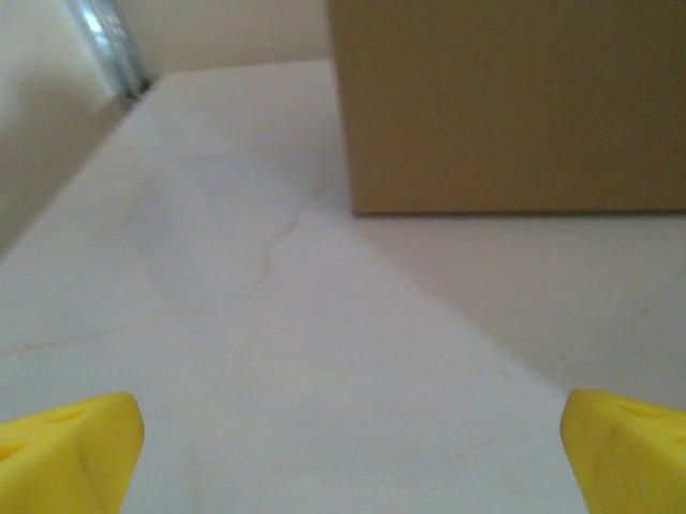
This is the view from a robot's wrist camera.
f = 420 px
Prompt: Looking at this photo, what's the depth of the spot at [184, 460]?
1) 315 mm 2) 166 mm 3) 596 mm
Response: 2) 166 mm

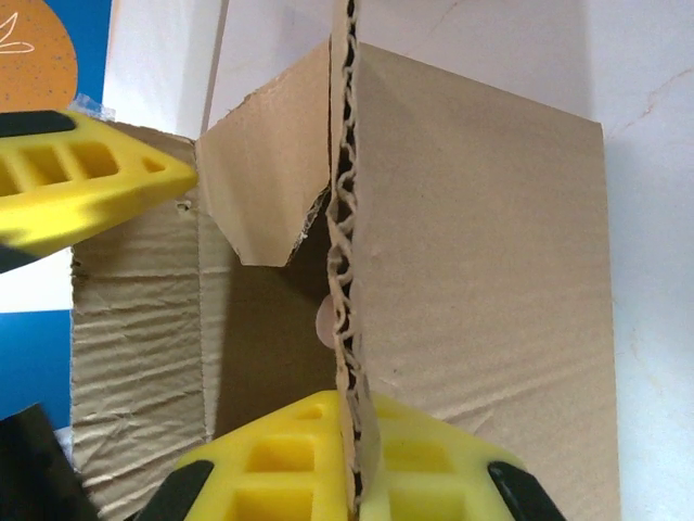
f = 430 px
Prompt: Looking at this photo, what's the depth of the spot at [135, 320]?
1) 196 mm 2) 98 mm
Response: 1) 196 mm

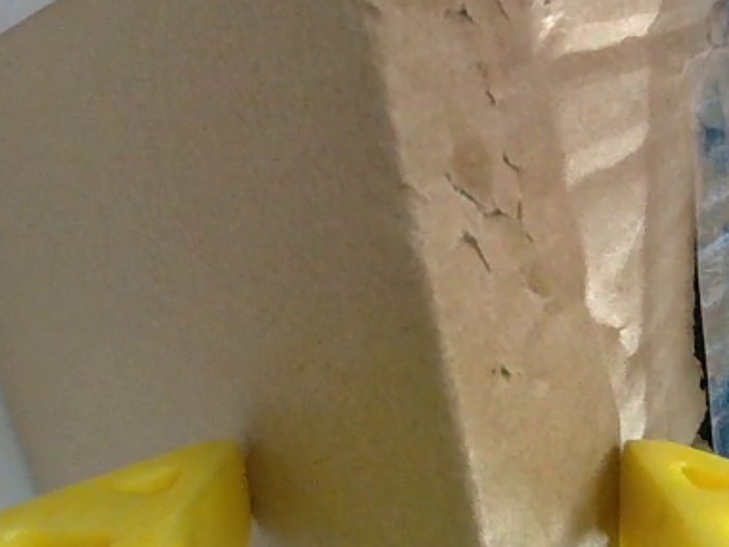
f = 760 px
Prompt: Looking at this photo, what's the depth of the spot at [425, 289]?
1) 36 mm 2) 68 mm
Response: 2) 68 mm

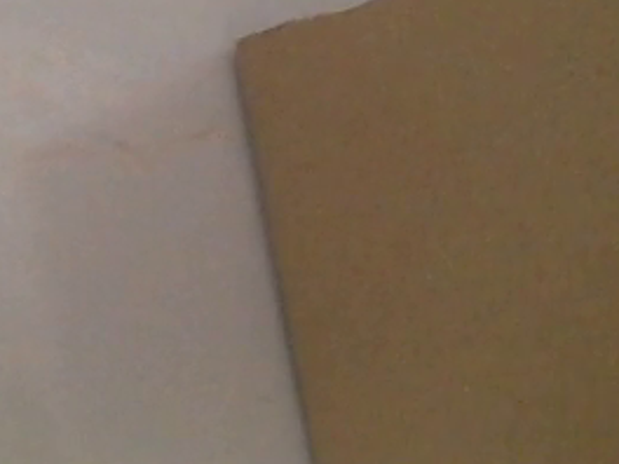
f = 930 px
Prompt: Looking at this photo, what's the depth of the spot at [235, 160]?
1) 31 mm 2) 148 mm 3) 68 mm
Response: 2) 148 mm

